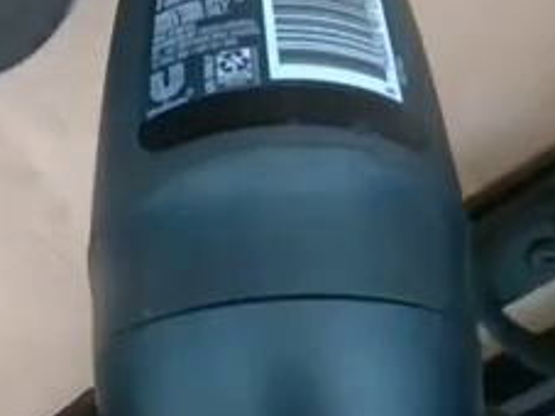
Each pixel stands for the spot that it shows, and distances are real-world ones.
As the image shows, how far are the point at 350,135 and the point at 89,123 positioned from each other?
150mm

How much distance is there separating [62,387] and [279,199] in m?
0.212

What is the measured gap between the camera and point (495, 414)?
9.4 cm

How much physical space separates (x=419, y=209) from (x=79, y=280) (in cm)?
17.9

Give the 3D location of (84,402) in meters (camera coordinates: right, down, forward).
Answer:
(-0.024, 0.024, 0.095)

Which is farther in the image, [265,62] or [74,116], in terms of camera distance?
[74,116]

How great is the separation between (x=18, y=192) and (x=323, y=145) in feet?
0.551

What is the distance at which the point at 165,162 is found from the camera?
8.7 centimetres

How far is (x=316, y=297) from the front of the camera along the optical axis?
7.9cm

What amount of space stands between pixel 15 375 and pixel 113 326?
199 millimetres

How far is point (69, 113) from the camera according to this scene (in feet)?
0.726

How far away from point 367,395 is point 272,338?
1.1cm

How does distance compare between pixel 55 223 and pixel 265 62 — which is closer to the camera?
pixel 265 62

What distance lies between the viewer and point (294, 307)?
0.079 m

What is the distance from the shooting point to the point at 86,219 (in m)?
0.237

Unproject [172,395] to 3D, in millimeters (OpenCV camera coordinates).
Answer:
(-11, 19, 79)

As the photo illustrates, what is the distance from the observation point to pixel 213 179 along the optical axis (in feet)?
0.275

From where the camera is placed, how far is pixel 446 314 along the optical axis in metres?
0.086

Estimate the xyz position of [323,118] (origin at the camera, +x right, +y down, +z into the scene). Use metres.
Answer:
(0.005, -0.009, 0.087)

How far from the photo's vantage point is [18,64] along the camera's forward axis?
0.215 metres
